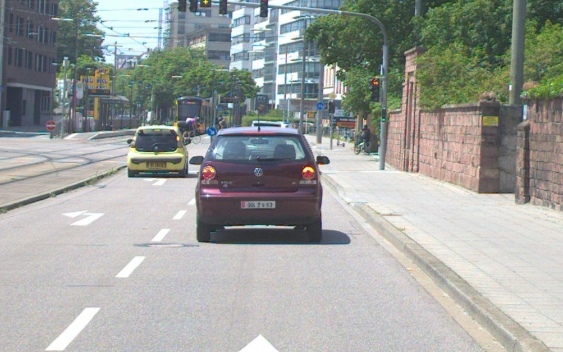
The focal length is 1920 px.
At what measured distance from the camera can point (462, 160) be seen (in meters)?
49.4

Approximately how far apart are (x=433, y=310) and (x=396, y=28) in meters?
59.7

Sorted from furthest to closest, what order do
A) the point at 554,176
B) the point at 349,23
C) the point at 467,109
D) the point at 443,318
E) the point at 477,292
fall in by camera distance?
the point at 349,23 > the point at 467,109 > the point at 554,176 > the point at 477,292 > the point at 443,318

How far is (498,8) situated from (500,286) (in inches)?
1919

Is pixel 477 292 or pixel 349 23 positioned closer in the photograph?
pixel 477 292

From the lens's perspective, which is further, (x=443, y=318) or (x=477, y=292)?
(x=477, y=292)

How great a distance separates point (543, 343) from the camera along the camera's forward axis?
12.4m

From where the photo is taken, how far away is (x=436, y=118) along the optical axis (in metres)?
57.9

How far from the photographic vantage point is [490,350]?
42.1ft

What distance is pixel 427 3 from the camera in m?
77.0

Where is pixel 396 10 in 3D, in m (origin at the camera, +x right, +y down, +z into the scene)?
(4.53, -6.48, 75.61)

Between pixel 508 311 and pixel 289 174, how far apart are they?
9314mm

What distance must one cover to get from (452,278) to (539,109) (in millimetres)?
23767

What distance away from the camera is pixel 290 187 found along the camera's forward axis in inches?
932

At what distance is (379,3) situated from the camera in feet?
246

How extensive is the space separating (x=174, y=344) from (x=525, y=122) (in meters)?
29.2

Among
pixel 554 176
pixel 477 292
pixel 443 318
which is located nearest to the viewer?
pixel 443 318

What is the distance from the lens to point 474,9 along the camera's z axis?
6673 centimetres

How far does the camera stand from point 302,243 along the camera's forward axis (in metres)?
23.4

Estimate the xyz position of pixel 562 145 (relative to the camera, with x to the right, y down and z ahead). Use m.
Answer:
(5.04, -0.55, 34.43)

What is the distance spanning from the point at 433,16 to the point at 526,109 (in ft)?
107

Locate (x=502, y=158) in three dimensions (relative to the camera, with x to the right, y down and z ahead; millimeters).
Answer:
(4765, -389, 41515)
